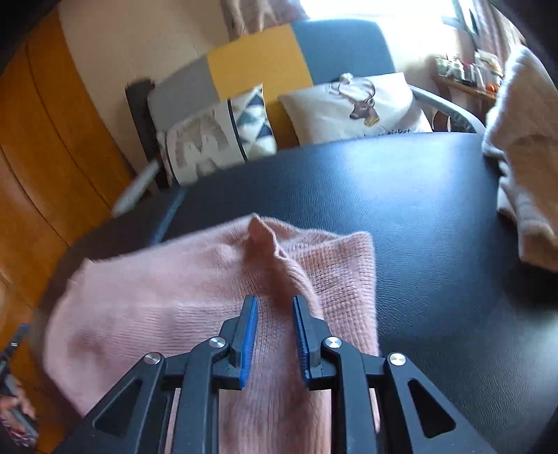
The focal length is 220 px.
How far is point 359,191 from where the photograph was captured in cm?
25.6

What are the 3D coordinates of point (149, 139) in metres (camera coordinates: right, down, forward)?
(-0.663, -0.561, 0.902)

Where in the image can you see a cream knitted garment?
(523, 157)

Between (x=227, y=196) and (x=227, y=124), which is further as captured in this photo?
(x=227, y=124)

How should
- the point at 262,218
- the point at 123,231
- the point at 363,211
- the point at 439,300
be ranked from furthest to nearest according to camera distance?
the point at 123,231, the point at 262,218, the point at 363,211, the point at 439,300

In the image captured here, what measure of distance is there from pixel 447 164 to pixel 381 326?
0.280 m

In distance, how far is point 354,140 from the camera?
0.345 metres

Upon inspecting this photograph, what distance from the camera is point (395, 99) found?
536 mm

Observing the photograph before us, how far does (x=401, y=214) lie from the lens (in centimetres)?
21.2

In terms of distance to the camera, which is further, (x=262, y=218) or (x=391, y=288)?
(x=262, y=218)

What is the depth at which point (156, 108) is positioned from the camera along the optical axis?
76.7cm

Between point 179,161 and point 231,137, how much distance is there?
0.249m

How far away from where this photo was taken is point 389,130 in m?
0.570

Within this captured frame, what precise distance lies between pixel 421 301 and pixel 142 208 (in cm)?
56.5

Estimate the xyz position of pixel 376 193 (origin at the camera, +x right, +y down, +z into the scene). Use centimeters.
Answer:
(12.9, -6.6, 24.6)

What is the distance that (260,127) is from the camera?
2.306 ft

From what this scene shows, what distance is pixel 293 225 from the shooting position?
253mm

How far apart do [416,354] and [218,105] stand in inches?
35.56
